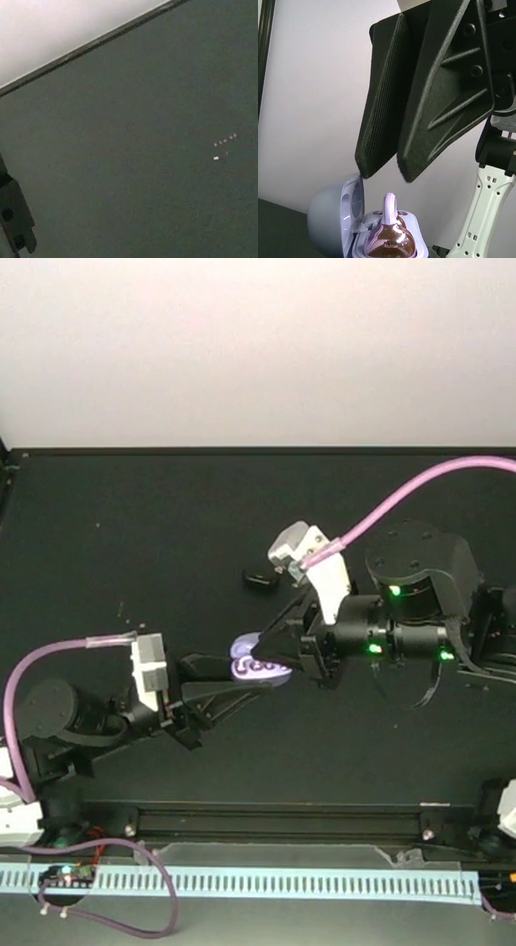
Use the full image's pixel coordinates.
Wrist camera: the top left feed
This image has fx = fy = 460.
I'm checking: point (188, 158) further than 500 mm from the camera?
yes
Which one is closer to the lens, point (73, 76) or point (246, 183), in this image?
point (246, 183)
Point (80, 211) — depth? I need it in mm. No need to be exact.
572 mm
how far apart point (73, 76) and point (140, 180)
I need it in mm. No need to be exact.
222 mm
Tell me if point (72, 223) is nearer to the camera than 800 mm.
yes
I want to know how far point (131, 240) is from the camera. I need it in mm. No need to be exact.
542 mm
In the actual world, point (246, 183) is how far from point (80, 211)? I need it in mm. No need to be exact.
195 mm
From where this photo was taken, how far away is point (140, 180)? I need it in mm. No need to be exact.
592 mm
